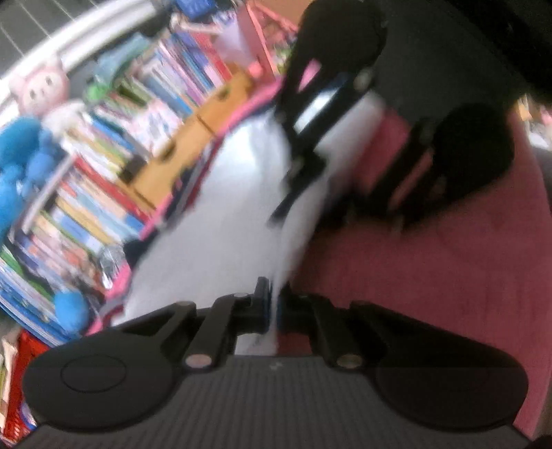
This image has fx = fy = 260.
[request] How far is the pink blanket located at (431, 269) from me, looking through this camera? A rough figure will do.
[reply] 111 millimeters
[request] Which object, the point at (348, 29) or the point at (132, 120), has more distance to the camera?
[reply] the point at (132, 120)
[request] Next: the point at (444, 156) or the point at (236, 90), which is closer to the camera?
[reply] the point at (444, 156)
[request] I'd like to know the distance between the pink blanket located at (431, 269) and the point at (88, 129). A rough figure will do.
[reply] 635 millimeters
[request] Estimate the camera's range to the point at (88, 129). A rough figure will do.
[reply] 434 millimeters
